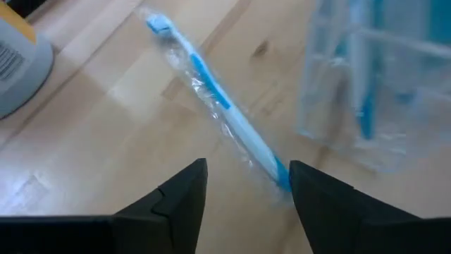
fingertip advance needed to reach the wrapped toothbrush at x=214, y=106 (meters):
0.057
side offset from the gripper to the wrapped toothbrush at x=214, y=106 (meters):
0.019 left
